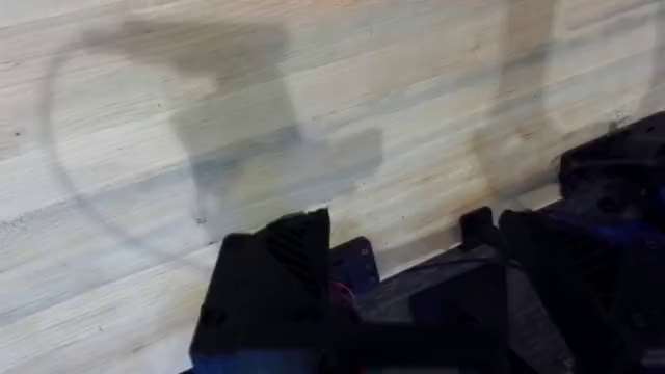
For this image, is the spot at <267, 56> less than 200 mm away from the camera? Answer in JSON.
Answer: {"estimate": false}
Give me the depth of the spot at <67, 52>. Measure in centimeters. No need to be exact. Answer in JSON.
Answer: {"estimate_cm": 30}
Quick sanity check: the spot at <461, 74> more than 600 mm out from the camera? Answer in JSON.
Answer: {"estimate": false}
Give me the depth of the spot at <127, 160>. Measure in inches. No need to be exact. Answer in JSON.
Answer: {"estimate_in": 13}
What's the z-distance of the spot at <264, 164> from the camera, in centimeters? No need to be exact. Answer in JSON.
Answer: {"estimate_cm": 38}
